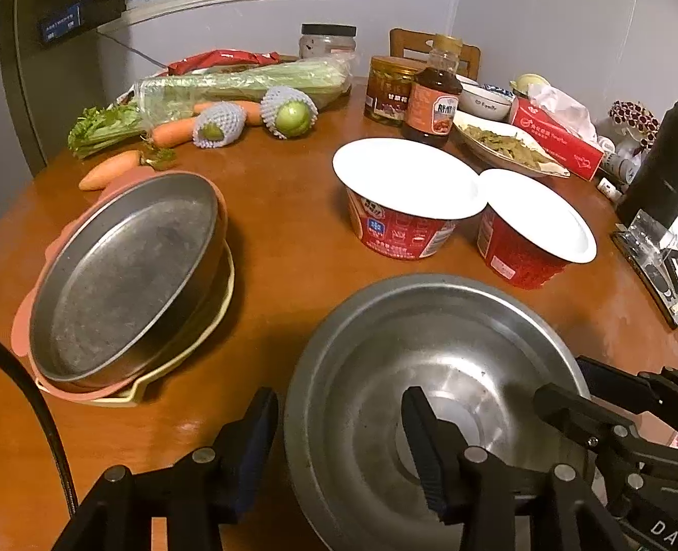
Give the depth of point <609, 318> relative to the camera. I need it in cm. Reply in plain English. It's 21.0 cm away.
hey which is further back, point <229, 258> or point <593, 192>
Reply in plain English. Point <593, 192> lies farther out.
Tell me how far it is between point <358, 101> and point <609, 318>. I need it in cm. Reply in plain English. Somewhere around 47.4 cm.
